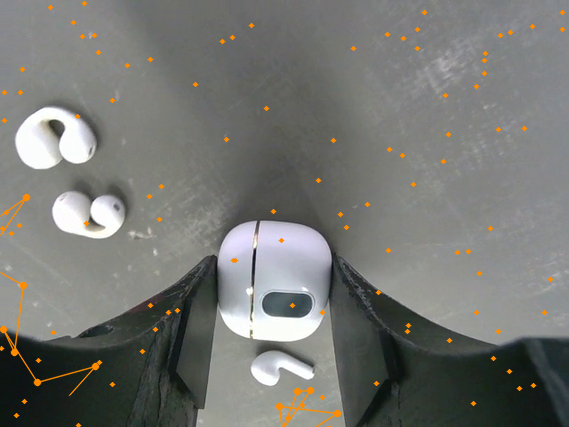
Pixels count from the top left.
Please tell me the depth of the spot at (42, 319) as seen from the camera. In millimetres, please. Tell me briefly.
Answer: 193 millimeters from the camera.
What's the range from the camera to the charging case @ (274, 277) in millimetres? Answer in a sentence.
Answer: I'd estimate 131 millimeters.
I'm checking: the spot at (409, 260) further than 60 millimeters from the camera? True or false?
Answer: true
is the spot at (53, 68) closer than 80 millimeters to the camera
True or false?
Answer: false
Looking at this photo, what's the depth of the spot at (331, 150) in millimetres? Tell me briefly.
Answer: Around 130 millimeters.
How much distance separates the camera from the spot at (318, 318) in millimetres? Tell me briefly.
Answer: About 139 millimeters from the camera.
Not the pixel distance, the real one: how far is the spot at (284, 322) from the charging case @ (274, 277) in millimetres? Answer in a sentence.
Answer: That's roughly 20 millimeters.
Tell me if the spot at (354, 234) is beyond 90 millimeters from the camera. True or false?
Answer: true
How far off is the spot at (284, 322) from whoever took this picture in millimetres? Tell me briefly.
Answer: Approximately 137 millimeters.
